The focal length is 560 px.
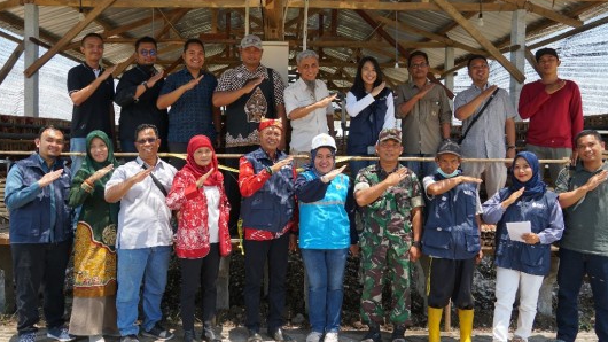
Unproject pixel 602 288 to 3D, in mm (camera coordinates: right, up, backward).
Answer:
(2209, -869, -4156)

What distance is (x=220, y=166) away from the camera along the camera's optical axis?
14.6ft

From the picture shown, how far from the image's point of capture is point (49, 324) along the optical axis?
4.32 meters

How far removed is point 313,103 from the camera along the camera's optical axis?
454 centimetres

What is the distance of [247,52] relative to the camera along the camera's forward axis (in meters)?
4.62

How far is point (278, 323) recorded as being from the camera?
4388 millimetres

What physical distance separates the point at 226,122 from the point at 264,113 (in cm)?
35

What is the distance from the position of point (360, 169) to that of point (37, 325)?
118 inches

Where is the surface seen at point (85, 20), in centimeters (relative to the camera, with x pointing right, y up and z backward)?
(-230, 159, -588)

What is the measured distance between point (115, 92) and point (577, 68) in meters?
9.60

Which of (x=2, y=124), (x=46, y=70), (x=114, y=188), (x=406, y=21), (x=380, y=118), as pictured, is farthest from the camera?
(x=46, y=70)

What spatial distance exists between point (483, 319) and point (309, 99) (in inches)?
111

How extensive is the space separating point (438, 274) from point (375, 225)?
1.92 feet

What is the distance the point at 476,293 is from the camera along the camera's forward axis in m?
6.67

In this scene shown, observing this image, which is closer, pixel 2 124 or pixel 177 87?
pixel 177 87

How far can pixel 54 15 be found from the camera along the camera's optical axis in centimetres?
942

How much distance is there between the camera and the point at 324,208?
13.7 feet

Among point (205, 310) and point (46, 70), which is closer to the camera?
point (205, 310)

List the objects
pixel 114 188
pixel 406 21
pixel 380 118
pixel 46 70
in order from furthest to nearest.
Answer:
pixel 46 70, pixel 406 21, pixel 380 118, pixel 114 188

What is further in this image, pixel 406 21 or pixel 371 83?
pixel 406 21

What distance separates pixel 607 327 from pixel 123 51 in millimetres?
11807

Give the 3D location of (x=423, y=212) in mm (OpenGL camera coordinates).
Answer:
(911, -318, -4266)

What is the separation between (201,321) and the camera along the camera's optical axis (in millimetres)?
4947
